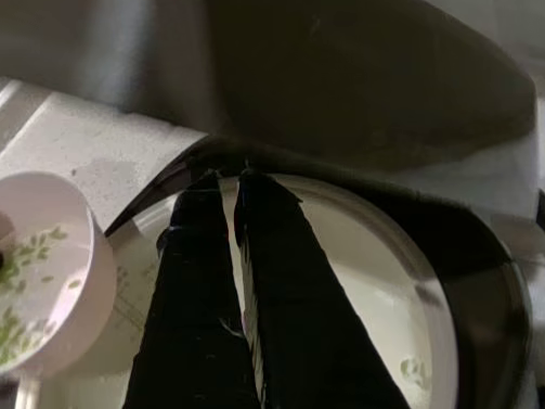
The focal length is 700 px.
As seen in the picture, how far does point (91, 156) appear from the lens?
2.469 feet

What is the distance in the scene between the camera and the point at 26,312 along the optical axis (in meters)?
0.377

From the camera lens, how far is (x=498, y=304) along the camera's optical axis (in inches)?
12.84

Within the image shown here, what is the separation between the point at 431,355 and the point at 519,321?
4.0cm

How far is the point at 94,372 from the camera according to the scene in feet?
1.377

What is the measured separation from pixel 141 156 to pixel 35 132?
0.591ft

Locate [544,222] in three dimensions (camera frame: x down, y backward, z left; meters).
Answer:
(0.010, -0.357, -0.130)

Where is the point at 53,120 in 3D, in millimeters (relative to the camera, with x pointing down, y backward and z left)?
(-99, -806, 263)

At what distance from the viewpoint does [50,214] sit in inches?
15.80

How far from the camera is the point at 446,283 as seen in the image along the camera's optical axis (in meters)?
0.338

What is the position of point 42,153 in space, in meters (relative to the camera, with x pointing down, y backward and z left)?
(-0.059, -0.788, 0.271)

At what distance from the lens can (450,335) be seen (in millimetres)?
324

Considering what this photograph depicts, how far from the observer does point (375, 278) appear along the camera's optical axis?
14.08 inches

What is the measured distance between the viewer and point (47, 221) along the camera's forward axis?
40.3cm

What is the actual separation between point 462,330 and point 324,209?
0.095 m

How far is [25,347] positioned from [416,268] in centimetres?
20.8
